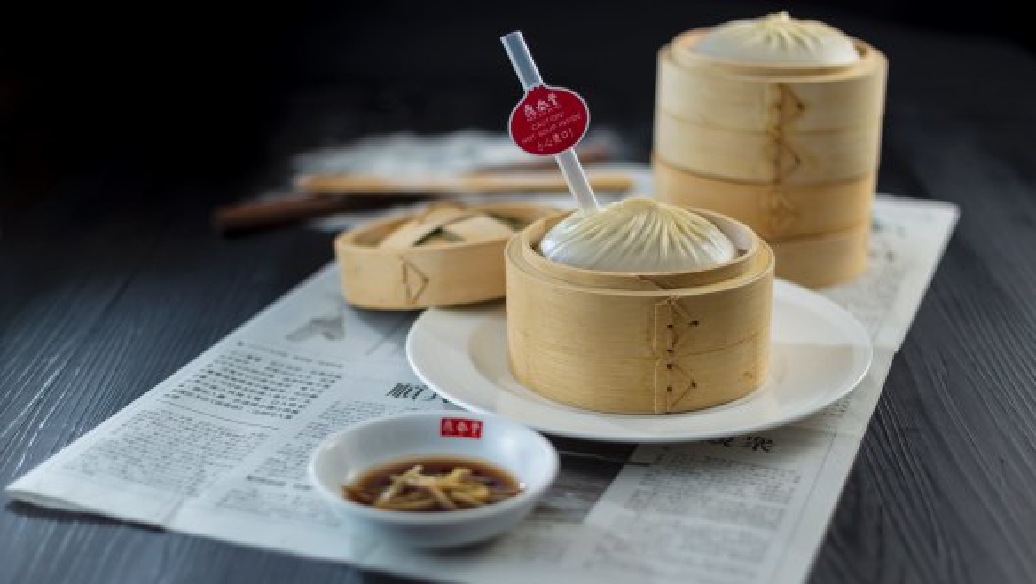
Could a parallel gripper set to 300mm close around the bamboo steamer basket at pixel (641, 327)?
yep
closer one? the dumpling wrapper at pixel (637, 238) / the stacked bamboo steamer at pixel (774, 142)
the dumpling wrapper
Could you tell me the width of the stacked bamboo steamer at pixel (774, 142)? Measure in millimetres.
134mm
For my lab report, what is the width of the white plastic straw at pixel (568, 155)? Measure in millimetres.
9mm
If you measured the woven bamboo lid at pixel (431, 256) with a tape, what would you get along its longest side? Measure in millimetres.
123mm
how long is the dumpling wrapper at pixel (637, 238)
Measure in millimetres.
93mm
